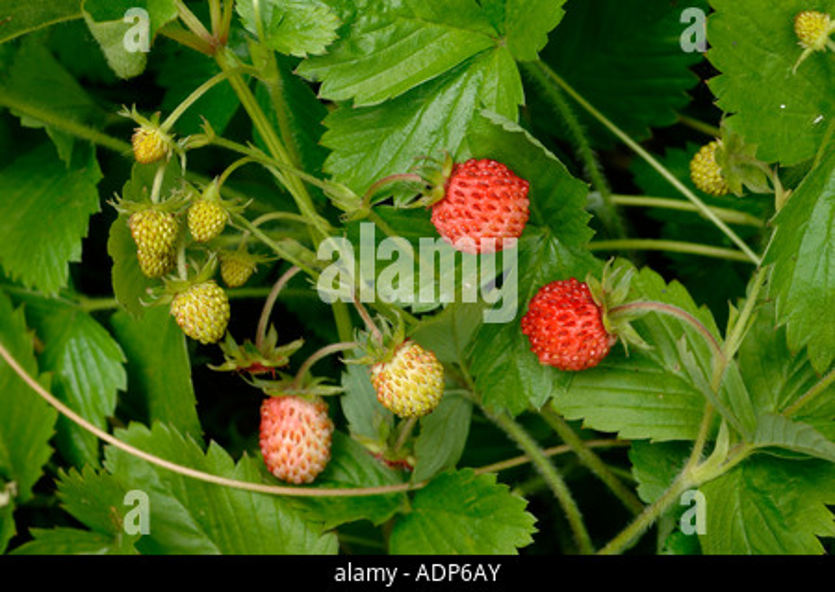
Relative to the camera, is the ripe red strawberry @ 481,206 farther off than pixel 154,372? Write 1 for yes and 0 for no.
0
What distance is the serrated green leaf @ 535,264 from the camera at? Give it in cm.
18.6 cm from the camera.
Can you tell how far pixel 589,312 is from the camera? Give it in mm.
Around 175 mm.
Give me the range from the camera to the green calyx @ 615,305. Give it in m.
That's 0.177 m.
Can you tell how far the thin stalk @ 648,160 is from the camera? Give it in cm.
It's about 19.7 cm away.
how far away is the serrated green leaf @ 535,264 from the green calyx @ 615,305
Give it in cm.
About 1.4 cm, straight-line.
